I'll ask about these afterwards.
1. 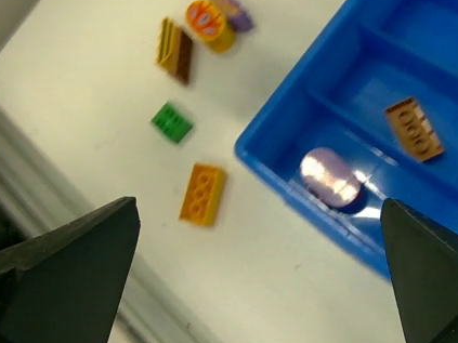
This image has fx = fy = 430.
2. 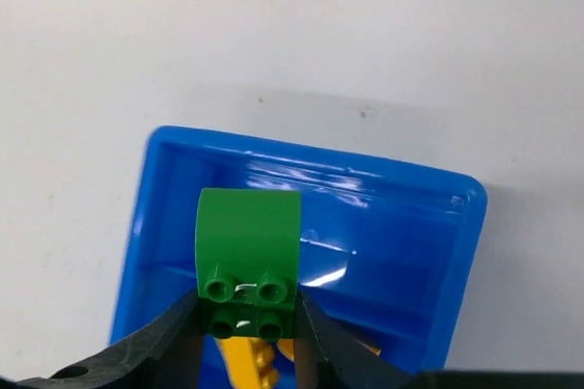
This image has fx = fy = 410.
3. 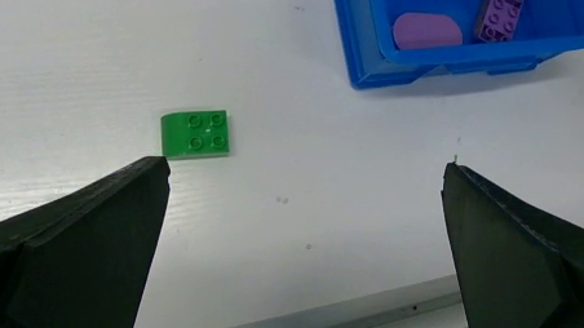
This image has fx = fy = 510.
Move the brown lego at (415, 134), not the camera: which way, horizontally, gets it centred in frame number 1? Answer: left
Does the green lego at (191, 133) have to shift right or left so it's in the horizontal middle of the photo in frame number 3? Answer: right
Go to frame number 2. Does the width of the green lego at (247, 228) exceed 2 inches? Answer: no
